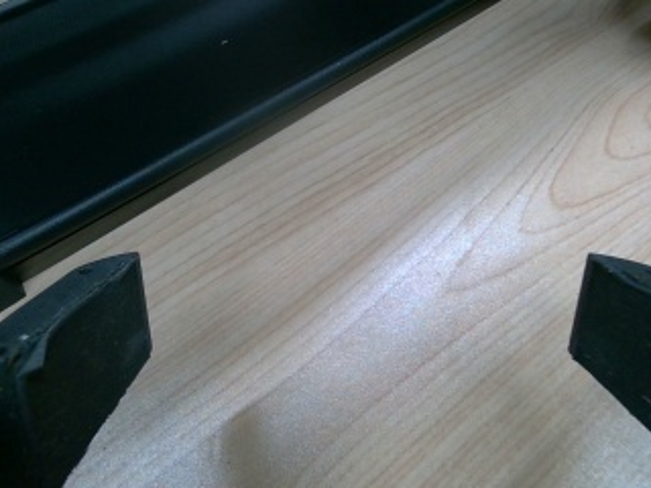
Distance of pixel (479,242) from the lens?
17.3 cm
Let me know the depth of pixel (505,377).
14.2 cm
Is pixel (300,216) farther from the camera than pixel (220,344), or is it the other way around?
pixel (300,216)
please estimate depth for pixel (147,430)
14.1 cm
